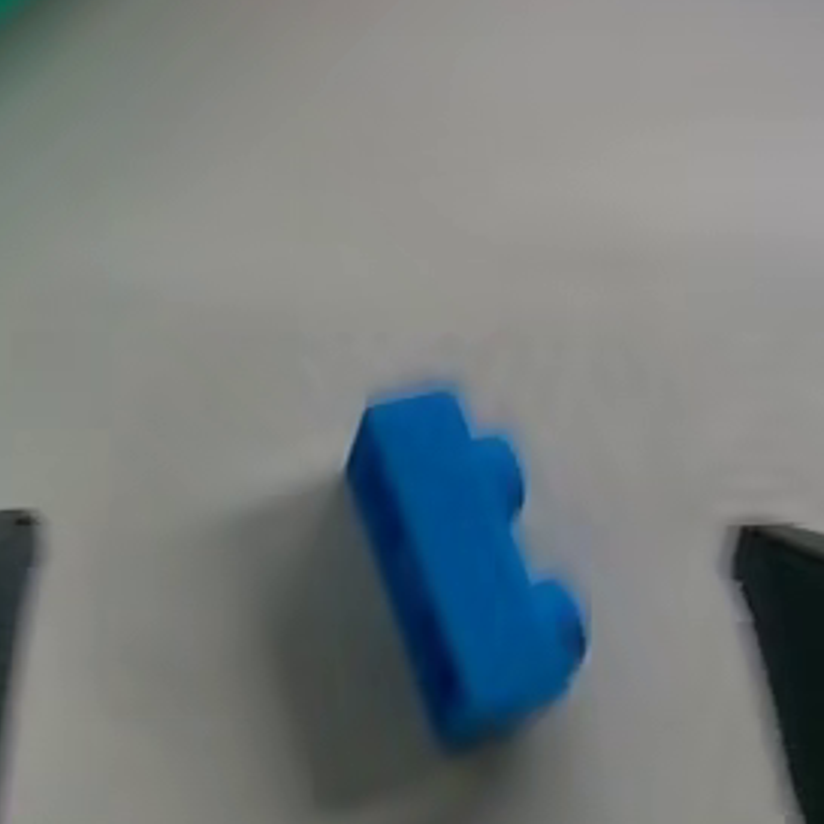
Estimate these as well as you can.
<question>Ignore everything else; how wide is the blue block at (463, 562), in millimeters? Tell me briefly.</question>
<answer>14 mm, roughly.</answer>
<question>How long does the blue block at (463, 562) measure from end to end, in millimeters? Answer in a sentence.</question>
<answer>It comes to about 34 mm.</answer>
